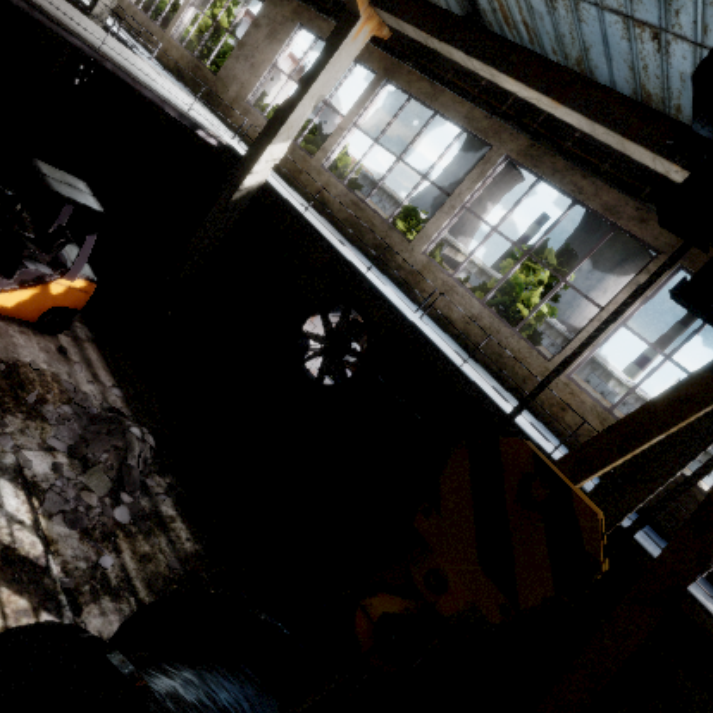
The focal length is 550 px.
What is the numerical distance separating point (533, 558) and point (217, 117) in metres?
17.9

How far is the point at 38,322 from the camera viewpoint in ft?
28.5

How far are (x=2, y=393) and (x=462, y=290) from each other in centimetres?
861

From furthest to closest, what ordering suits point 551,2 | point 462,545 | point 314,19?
point 314,19 → point 551,2 → point 462,545

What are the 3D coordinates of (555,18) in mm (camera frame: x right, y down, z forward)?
(3475, -6021, 10233)

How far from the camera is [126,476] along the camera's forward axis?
7366 mm

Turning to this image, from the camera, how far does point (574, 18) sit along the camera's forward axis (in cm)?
981

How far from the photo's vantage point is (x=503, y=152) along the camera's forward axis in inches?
469

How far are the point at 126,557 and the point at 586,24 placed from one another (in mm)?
10943

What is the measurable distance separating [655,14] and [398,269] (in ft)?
20.2

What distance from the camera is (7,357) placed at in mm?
7790

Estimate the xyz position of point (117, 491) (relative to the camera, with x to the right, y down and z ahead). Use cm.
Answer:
(-327, 184, 722)

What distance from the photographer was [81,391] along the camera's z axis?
27.1 feet

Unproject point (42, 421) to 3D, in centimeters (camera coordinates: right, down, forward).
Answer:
(-439, 90, 729)

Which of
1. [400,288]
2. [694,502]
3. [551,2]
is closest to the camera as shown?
[694,502]

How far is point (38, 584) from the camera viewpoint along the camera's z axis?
5432 mm

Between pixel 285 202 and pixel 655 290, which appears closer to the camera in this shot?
pixel 655 290

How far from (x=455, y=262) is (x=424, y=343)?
57344 mm

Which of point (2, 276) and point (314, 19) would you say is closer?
point (2, 276)

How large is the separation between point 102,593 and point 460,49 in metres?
9.51

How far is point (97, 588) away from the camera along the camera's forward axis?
19.4 feet

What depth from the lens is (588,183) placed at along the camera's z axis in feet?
35.9

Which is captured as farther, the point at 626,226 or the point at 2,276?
the point at 626,226
